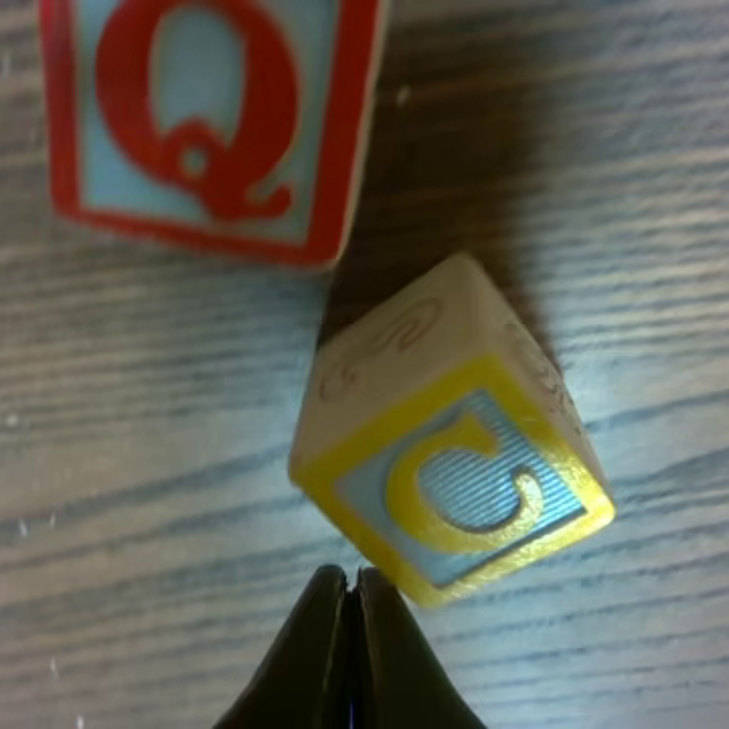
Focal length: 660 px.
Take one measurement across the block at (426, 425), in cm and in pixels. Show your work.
Physical size ≈ 4.2 cm
Opposite edges: (354, 323), (524, 565)
Size in pixels = √((524 − 354)² + (565 − 323)²) = 296 px
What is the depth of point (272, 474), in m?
0.12
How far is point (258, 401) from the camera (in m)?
0.11
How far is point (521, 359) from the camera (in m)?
0.08
